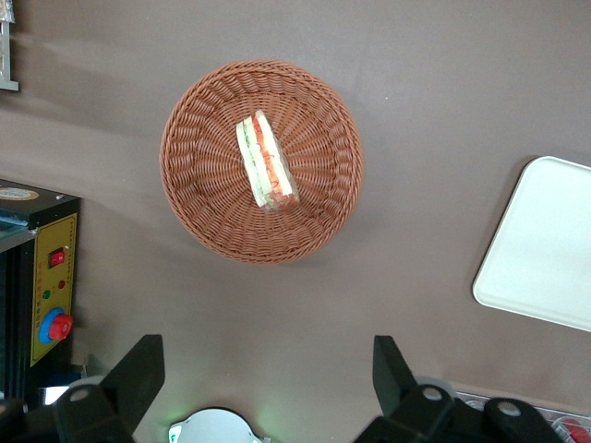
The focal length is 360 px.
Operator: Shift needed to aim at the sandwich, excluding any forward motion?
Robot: Roughly 2.8cm to the left and 7.9cm up.
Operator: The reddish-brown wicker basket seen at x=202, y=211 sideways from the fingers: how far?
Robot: 13.6cm to the left, more or less.
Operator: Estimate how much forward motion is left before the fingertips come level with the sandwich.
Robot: 32.6cm more.
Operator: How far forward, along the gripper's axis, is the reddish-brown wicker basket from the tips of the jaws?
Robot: About 41.0cm.
